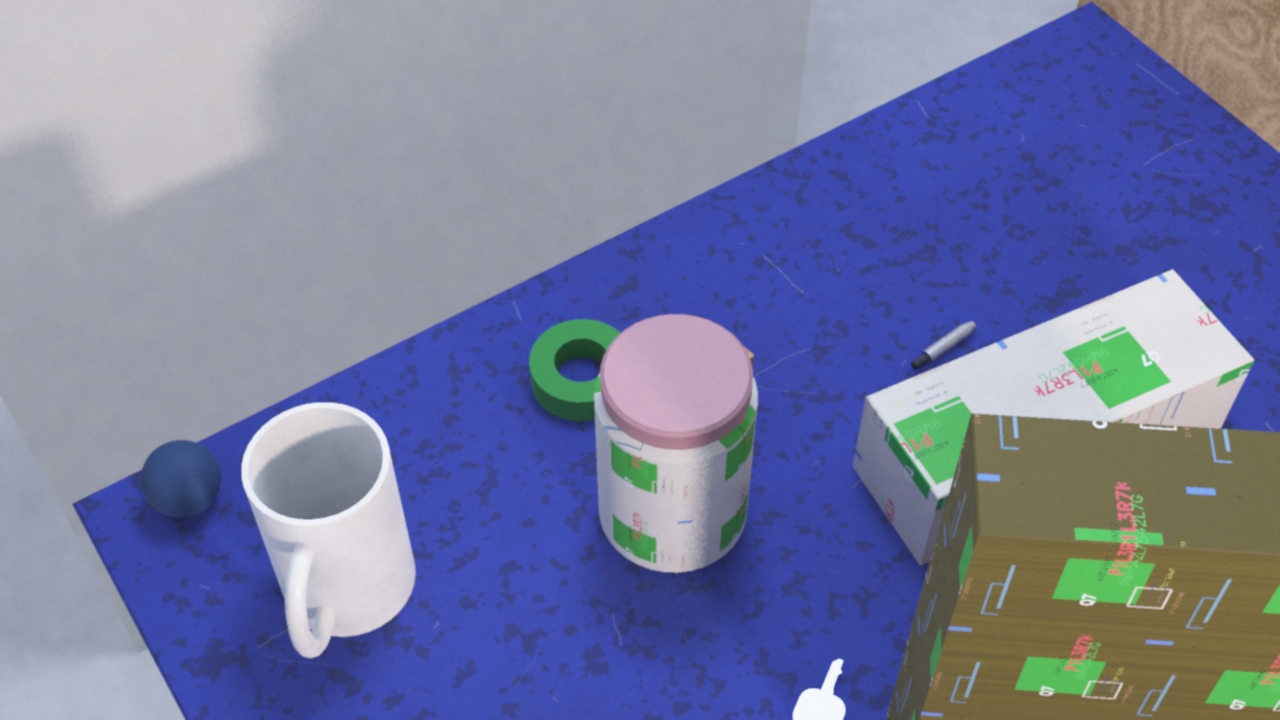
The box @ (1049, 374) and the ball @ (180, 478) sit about 0.472 metres from each other.
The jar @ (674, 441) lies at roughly 0.783 metres from the camera.
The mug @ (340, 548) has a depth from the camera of 0.792 metres.
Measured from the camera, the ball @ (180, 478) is 0.875 metres away.
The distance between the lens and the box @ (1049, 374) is 0.878 metres.
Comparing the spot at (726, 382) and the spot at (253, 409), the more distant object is the spot at (253, 409).
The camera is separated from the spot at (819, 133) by 2.084 metres.
